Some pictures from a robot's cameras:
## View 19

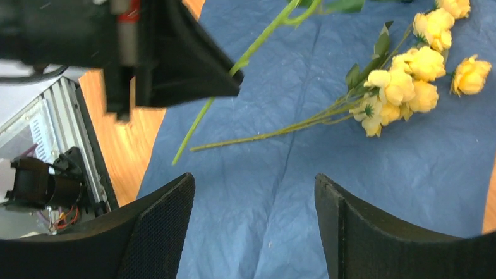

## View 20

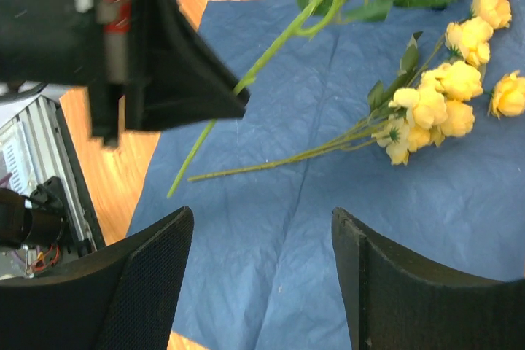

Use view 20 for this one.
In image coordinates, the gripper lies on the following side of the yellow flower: left.
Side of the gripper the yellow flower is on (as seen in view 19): right
